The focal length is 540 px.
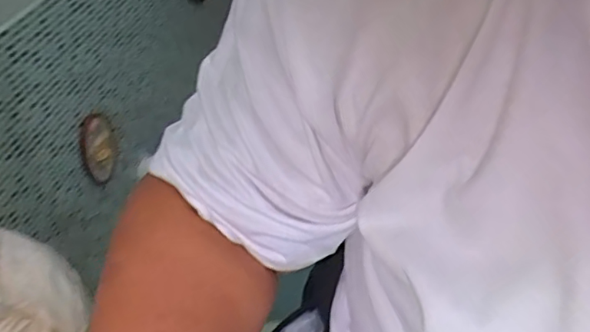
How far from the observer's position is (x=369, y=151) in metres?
0.203

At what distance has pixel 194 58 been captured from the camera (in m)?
1.535

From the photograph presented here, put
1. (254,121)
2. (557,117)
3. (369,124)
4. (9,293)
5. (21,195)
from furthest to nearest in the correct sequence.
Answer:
(21,195) → (9,293) → (254,121) → (369,124) → (557,117)

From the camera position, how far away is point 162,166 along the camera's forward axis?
30.2 centimetres

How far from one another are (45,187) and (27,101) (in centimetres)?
16.4

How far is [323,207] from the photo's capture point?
0.236 meters

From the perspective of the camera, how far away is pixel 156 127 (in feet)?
4.454

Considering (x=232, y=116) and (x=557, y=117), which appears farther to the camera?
(x=232, y=116)

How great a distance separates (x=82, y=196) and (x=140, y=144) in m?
0.238

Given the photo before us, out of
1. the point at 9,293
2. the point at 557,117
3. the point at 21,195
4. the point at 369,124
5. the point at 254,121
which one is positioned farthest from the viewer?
the point at 21,195

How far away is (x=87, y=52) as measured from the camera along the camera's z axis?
1106 mm

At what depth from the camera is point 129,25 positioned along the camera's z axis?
1.246 m

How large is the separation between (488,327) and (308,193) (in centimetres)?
9.2

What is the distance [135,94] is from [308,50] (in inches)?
45.78

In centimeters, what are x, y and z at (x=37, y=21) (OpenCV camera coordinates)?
(-44.4, -24.8, 93.5)

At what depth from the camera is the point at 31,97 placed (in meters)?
0.960

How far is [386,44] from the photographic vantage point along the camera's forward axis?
182 millimetres

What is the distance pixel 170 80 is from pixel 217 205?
47.31 inches

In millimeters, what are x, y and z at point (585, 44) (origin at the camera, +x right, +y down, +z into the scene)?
(85, -36, 159)

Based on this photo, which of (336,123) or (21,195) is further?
(21,195)

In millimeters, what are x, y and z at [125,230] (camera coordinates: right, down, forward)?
(-89, 34, 285)

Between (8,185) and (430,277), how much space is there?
35.72 inches

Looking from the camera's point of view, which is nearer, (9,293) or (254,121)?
(254,121)
